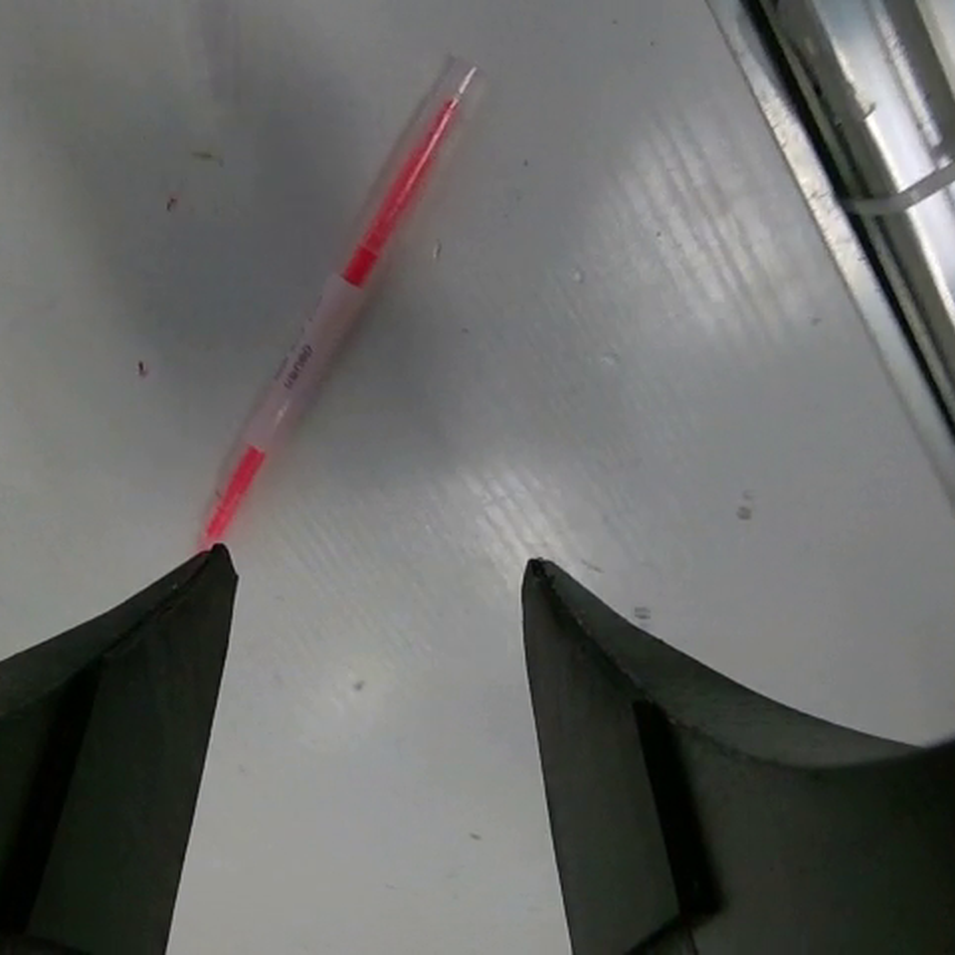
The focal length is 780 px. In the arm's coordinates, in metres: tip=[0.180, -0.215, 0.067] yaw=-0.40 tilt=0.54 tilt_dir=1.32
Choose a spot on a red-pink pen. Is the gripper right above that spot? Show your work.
Red-pink pen: at (343, 307)
Spot straight below the gripper: (409, 471)
Gap right in the image: about -0.017 m
Gap up in the image: about 0.042 m
Image right, in the arm's axes = (cos(yaw), sin(yaw)) = (cos(-0.40), sin(-0.40)) = (0.921, -0.389)
Image up, in the arm's axes = (-sin(yaw), cos(yaw)) = (0.389, 0.921)
Move = gap right * image right + gap up * image up = -0.017 * (0.921, -0.389) + 0.042 * (0.389, 0.921) = (0.001, 0.045) m
Goal = tip + move = (0.180, -0.215) + (0.001, 0.045) = (0.181, -0.170) m
Length of the move = sqrt(0.001^2 + 0.045^2) = 0.045 m
Lined up (within 0.02 m)? 0.045 >= 0.02, so no
